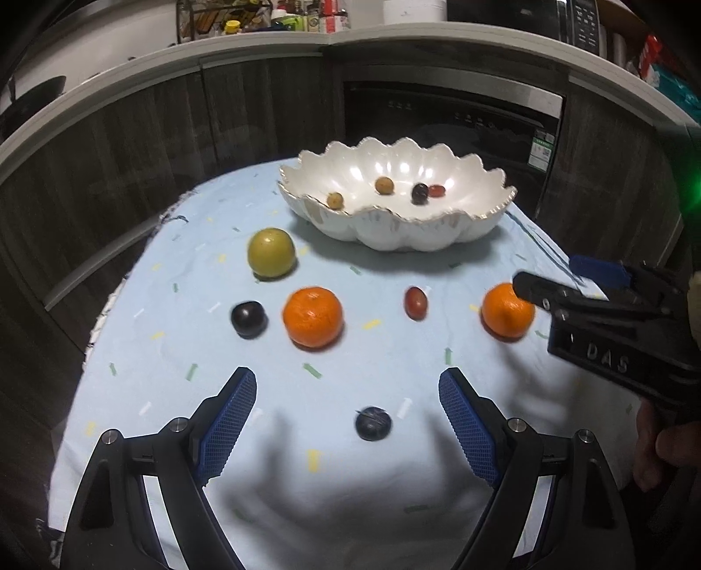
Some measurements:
The reddish oval fruit seen at 415,303 appears at a camera distance of 20.8cm.
In the real scene, the green-yellow round fruit seen at 271,252 and the reddish oval fruit seen at 415,303 are separated by 13.4cm, point to point.
The actual distance between the surface at 157,287 and the small dark berry seen at 373,422 is close to 26.7cm.
For the surface at 484,492 versus the dark plum seen at 249,319, the deeper object is the dark plum seen at 249,319.
The image puts the green-yellow round fruit seen at 271,252 at a depth of 23.6cm.
